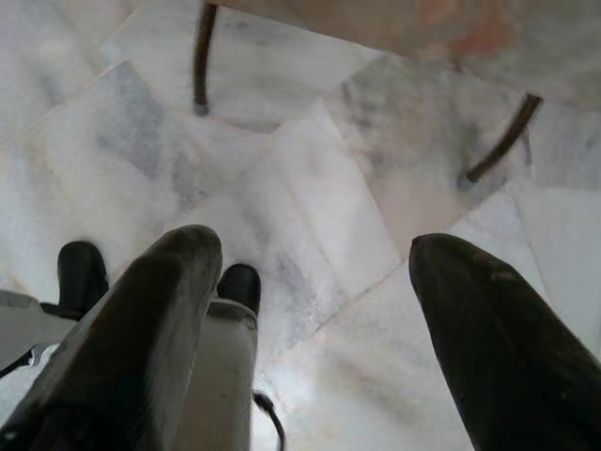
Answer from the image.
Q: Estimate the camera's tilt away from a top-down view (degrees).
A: 3 deg.
